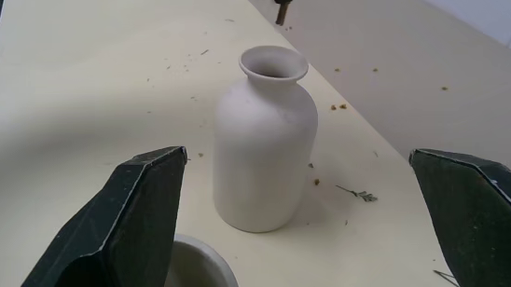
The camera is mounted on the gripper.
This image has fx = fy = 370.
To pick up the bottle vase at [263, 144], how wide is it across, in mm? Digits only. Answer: 71
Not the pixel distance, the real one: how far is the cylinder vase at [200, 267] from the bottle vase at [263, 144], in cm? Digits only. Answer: 10.8
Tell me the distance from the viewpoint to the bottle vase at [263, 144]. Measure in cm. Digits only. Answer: 24.5
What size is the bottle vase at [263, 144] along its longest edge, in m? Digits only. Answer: 0.144
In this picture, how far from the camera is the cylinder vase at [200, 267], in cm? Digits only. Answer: 15.0
